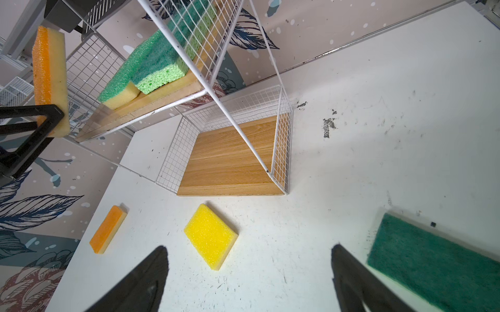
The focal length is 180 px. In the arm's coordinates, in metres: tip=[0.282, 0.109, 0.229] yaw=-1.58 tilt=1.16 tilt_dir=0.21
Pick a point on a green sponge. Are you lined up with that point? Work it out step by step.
Green sponge: at (454, 276)
Spot straight below the gripper: (315, 276)
Error right in the image ≈ 0.144 m
Error up in the image ≈ -0.006 m
Image right, in the arm's axes = (cos(yaw), sin(yaw)) = (cos(-1.58), sin(-1.58)) = (-0.009, -1.000)
Image up, in the arm's axes = (-sin(yaw), cos(yaw)) = (1.000, -0.009)
Move = error right · image right + error up · image up = 0.144 · (-0.009, -1.000) + (-0.006) · (1.000, -0.009) = (-0.007, -0.144) m
Goal = tip + move = (0.282, 0.109) + (-0.007, -0.144) = (0.275, -0.035) m
Distance to move = √((-0.007)² + (-0.144)²) = 0.144 m
Lined up (within 0.02 m)? 0.144 ≥ 0.02, so no
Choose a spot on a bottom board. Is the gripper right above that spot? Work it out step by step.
Bottom board: at (224, 170)
Spot straight below the gripper: (315, 276)
Error right in the image ≈ -0.162 m
Error up in the image ≈ 0.204 m
Image right, in the arm's axes = (cos(yaw), sin(yaw)) = (cos(-1.58), sin(-1.58)) = (-0.009, -1.000)
Image up, in the arm's axes = (-sin(yaw), cos(yaw)) = (1.000, -0.009)
Move = error right · image right + error up · image up = -0.162 · (-0.009, -1.000) + 0.204 · (1.000, -0.009) = (0.205, 0.160) m
Goal = tip + move = (0.282, 0.109) + (0.205, 0.160) = (0.487, 0.269) m
Distance to move = √(0.205² + 0.160²) = 0.260 m
Lined up (within 0.02 m)? 0.260 ≥ 0.02, so no
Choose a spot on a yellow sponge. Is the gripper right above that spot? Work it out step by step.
Yellow sponge: at (211, 235)
Spot straight below the gripper: (315, 276)
Error right in the image ≈ -0.182 m
Error up in the image ≈ 0.068 m
Image right, in the arm's axes = (cos(yaw), sin(yaw)) = (cos(-1.58), sin(-1.58)) = (-0.009, -1.000)
Image up, in the arm's axes = (-sin(yaw), cos(yaw)) = (1.000, -0.009)
Move = error right · image right + error up · image up = -0.182 · (-0.009, -1.000) + 0.068 · (1.000, -0.009) = (0.070, 0.181) m
Goal = tip + move = (0.282, 0.109) + (0.070, 0.181) = (0.352, 0.290) m
Distance to move = √(0.070² + 0.181²) = 0.194 m
Lined up (within 0.02 m)? 0.194 ≥ 0.02, so no
